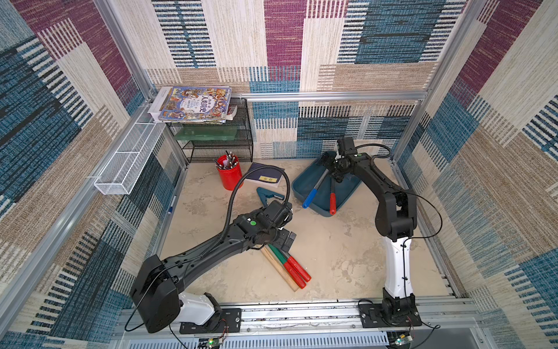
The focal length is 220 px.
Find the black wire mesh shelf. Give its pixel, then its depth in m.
(242, 144), 1.182 m
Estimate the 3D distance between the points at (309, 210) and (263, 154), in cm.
42.9
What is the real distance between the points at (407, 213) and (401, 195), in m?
0.051
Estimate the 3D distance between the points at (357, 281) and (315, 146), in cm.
69.6
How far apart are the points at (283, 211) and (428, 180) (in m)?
0.775
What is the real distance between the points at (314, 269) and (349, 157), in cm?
44.9
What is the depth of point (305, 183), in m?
1.112
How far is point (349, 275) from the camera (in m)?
0.846
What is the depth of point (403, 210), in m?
0.633
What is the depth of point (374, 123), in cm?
111.2
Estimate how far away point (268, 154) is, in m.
1.245
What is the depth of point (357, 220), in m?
1.001
